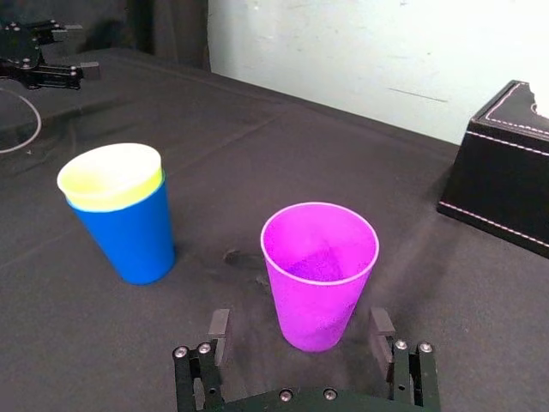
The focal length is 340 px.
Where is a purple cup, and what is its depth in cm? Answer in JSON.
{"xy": [321, 246], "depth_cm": 22.5}
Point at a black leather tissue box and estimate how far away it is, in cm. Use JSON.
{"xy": [496, 192], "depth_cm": 28.0}
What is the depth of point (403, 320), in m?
0.237
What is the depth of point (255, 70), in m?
0.948
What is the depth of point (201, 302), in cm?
25.0
